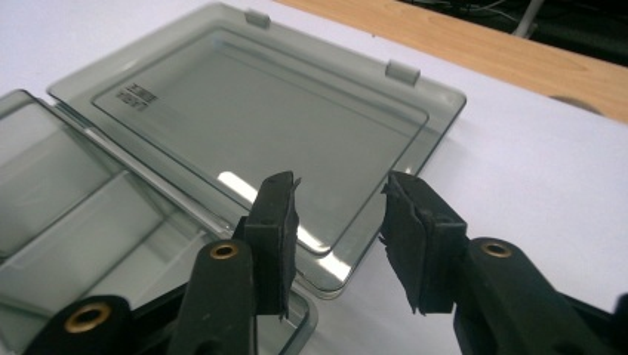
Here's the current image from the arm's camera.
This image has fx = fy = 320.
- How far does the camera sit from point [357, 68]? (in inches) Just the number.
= 9
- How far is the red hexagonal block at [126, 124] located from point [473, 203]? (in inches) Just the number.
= not in the image
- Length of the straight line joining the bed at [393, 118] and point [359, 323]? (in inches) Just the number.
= not in frame
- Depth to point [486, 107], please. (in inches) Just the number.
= 8
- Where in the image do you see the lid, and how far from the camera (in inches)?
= [259, 126], 8 inches
